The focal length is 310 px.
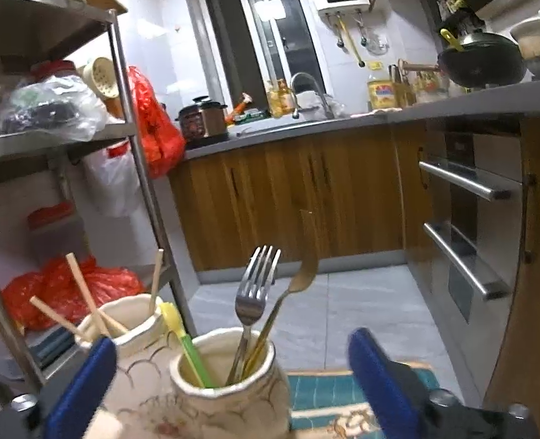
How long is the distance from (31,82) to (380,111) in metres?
1.392

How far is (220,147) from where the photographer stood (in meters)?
1.528

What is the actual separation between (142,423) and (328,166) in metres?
1.405

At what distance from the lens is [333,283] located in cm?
153.7

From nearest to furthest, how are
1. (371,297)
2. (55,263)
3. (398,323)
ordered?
(55,263) < (398,323) < (371,297)

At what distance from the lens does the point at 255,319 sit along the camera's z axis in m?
0.216

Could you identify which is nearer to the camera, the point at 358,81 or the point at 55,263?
the point at 55,263

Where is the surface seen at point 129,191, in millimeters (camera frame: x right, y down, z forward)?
(-509, -110, 1046)

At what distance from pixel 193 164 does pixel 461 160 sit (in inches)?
50.66

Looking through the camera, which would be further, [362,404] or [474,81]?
[474,81]

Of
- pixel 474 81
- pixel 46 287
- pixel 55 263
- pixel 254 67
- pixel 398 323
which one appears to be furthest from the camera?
pixel 254 67

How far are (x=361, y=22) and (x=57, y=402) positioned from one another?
2189 millimetres

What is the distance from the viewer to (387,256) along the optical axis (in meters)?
1.544

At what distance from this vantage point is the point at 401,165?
1.349 meters

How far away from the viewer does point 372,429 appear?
0.210m

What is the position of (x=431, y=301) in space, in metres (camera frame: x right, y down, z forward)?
(0.649, 0.303, 1.084)

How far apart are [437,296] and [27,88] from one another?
4.362ft

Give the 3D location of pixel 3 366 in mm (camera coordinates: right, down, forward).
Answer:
(-487, 259, 362)

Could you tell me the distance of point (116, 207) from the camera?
1.026 meters

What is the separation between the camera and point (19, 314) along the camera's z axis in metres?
0.476

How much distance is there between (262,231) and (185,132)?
27.28 inches

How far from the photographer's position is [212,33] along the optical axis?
1985mm

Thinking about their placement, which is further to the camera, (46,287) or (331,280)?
(331,280)
